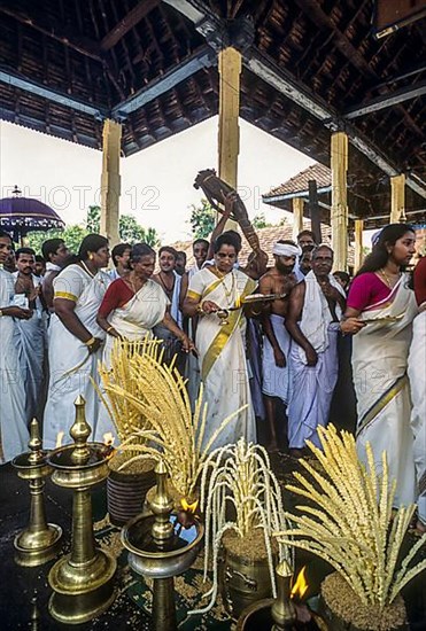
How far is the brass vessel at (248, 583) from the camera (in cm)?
129.6
